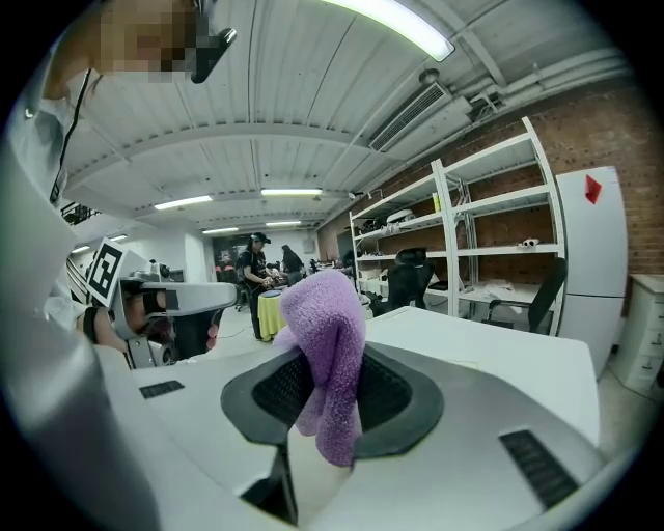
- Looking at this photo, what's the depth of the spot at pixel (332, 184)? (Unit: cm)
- 358.1 centimetres
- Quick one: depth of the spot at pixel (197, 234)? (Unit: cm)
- 431.9 centimetres
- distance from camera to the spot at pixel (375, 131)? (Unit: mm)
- 1881 millimetres
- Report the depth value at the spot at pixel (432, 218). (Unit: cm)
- 152.3 centimetres
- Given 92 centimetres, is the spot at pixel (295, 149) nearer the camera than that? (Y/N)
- N
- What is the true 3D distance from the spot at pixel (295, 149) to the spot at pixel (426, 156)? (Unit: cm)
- 210.2 centimetres
